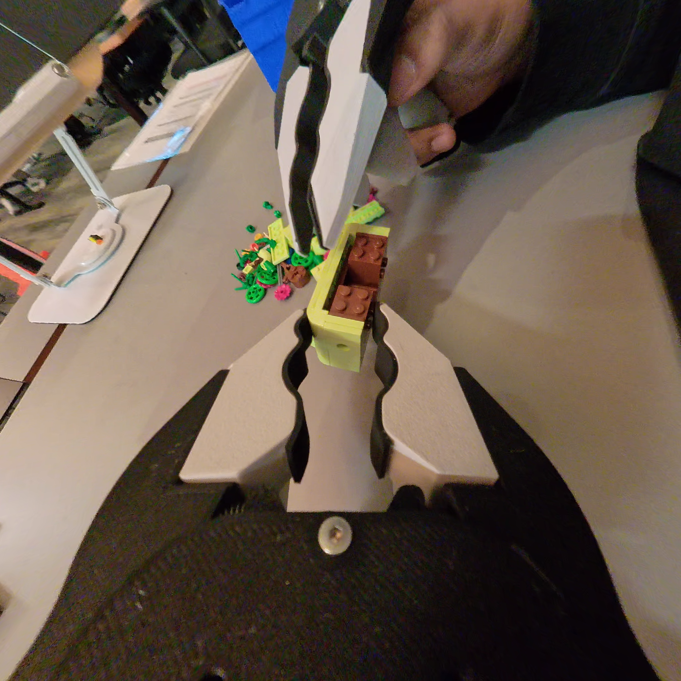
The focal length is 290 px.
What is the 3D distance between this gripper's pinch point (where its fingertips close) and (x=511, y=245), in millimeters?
126

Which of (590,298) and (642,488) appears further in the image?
(590,298)

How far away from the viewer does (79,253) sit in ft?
1.318

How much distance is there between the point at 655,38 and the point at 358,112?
20.9cm

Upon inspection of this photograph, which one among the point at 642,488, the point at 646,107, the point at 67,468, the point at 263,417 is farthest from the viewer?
the point at 67,468

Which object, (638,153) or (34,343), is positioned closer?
(638,153)

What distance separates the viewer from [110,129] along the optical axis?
11.122 ft

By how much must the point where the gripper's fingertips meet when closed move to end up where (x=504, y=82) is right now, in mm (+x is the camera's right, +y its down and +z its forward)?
(112, -161, 42)

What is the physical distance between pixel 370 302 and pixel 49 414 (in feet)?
1.147

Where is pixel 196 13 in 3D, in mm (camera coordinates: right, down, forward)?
(-914, -2078, 1817)

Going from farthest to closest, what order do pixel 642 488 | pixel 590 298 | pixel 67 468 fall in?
1. pixel 67 468
2. pixel 590 298
3. pixel 642 488

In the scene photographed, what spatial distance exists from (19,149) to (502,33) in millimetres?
389

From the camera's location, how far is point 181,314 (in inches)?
10.92

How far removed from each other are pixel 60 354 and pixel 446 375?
42.0 centimetres

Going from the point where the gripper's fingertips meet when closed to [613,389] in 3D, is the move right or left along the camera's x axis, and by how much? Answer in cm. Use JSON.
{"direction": "right", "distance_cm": 13.0}

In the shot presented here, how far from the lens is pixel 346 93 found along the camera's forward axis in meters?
0.113

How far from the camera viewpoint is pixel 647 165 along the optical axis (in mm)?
167

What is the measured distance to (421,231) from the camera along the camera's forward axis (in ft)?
0.713

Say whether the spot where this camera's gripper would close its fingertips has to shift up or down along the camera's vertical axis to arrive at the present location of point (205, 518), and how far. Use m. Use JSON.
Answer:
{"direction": "down", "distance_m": 0.049}

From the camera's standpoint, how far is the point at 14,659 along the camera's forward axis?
0.184m

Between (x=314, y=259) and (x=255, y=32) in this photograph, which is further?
(x=255, y=32)

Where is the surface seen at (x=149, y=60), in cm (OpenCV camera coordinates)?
(-131.9, -192.7, 196.9)

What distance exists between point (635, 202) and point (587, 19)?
108mm

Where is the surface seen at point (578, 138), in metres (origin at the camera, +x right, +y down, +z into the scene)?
(0.169, -0.144, 0.203)

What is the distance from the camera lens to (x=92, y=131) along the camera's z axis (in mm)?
3508

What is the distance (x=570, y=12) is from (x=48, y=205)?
4.441 meters

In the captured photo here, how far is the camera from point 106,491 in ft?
0.710
